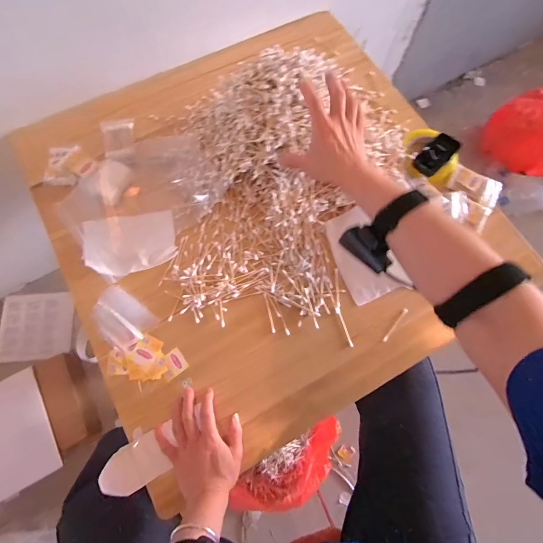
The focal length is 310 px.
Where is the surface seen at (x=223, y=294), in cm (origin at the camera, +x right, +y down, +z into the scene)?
(-8.7, 4.3, 56.0)

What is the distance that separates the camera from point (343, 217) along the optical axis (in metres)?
0.598

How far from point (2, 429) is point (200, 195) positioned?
1.642m

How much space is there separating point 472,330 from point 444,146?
1.526ft

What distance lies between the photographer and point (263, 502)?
80.9 cm

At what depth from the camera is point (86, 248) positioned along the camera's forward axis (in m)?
0.594

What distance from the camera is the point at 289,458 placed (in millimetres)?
827

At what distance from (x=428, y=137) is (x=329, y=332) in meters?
0.442

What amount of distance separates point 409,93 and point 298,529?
1.904 m

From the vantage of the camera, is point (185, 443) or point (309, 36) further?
point (309, 36)

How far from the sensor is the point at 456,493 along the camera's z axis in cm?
47.6

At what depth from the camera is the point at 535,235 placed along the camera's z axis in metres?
1.273

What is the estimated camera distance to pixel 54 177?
63.2 cm

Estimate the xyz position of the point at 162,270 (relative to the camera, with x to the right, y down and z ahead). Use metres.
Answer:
(-0.208, -0.002, 0.587)

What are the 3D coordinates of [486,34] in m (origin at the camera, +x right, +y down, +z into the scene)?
(0.929, -1.021, 1.330)

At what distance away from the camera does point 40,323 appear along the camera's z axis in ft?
4.492

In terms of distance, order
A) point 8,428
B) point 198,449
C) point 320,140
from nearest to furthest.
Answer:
point 320,140 < point 198,449 < point 8,428

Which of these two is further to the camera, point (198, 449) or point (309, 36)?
point (309, 36)

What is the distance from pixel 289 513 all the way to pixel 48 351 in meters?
1.236

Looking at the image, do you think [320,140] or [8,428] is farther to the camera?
[8,428]

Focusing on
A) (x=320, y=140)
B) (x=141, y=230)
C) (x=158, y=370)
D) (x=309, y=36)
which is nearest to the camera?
(x=320, y=140)

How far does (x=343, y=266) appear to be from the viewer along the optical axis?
0.576 metres

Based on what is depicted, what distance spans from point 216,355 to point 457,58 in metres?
1.721
